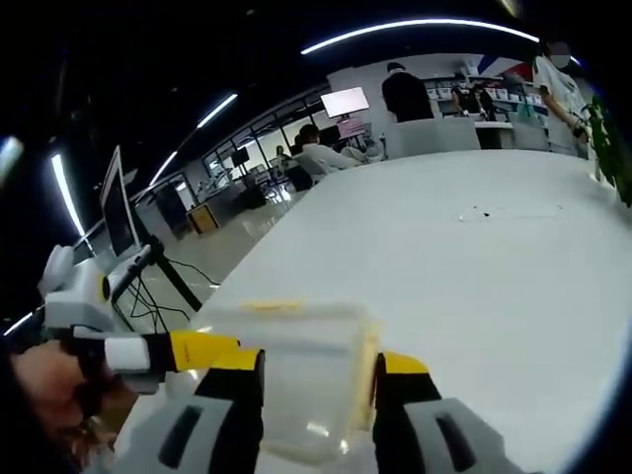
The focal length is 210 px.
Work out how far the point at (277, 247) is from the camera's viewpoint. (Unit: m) 0.447 m from the camera.
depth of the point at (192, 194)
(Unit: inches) Roughly 180.1 in from the viewpoint.
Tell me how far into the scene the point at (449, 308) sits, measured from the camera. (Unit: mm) The depth is 175 mm.
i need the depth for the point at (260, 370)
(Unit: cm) 8.9 cm, roughly.
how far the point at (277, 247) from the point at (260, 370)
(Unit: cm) Looks like 37.0 cm.
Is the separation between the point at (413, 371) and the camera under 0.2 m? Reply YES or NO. YES
